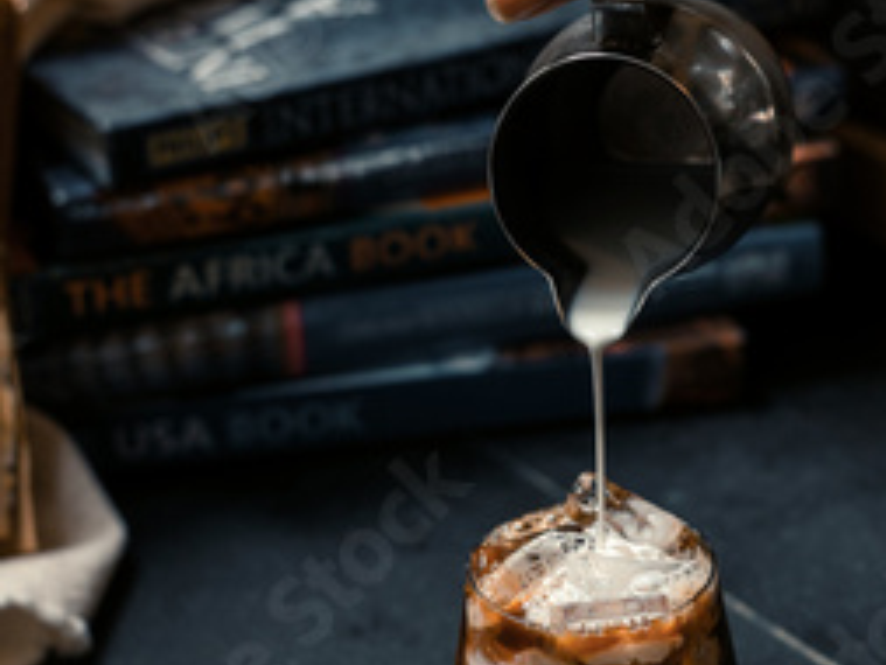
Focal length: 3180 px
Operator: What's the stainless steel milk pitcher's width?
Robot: 2.7 inches
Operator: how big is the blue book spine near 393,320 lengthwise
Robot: 10.0 inches
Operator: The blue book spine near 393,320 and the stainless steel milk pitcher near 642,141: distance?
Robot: 8.2 inches
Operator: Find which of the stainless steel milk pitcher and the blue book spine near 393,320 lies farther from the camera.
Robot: the blue book spine
